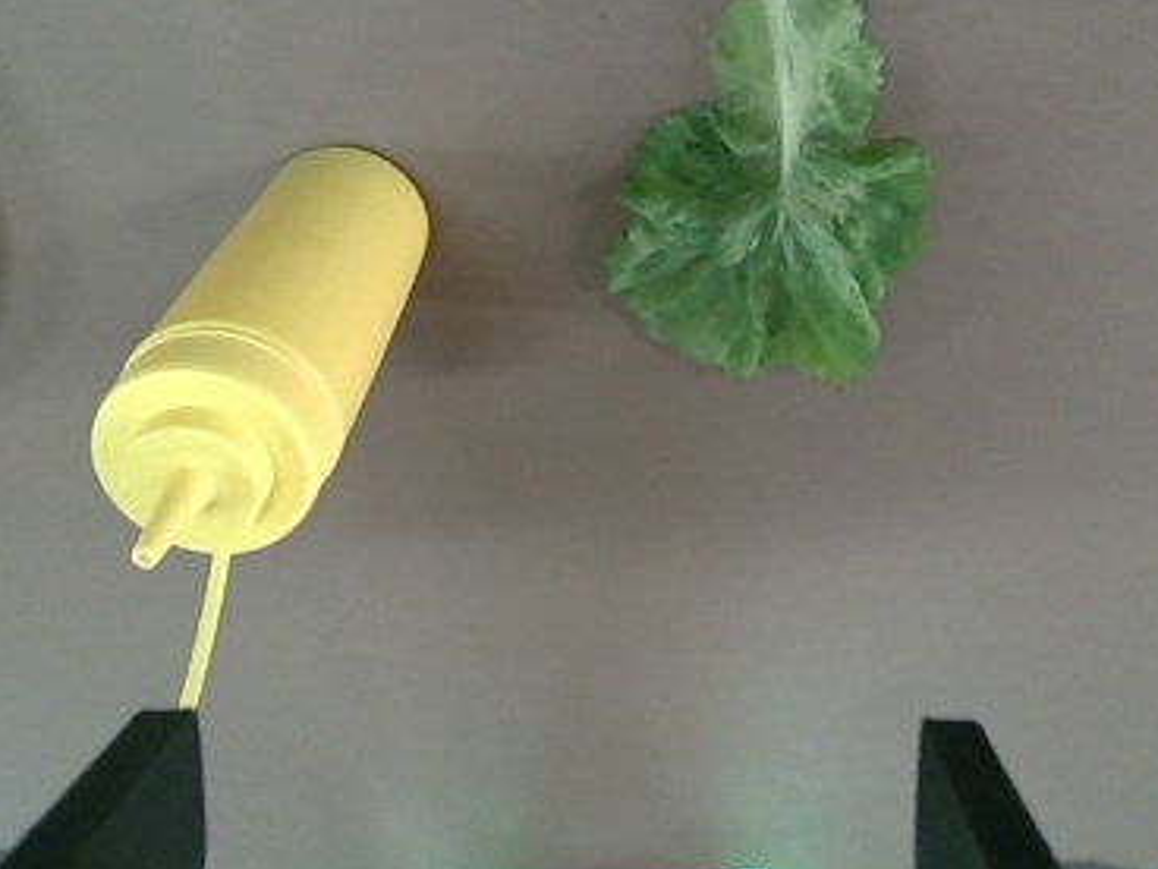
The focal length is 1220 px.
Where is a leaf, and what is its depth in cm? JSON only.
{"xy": [766, 234], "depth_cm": 45.4}
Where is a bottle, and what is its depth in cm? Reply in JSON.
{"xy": [221, 429], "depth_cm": 31.5}
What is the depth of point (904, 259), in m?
0.473
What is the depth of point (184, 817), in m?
0.145
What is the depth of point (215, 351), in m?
0.324
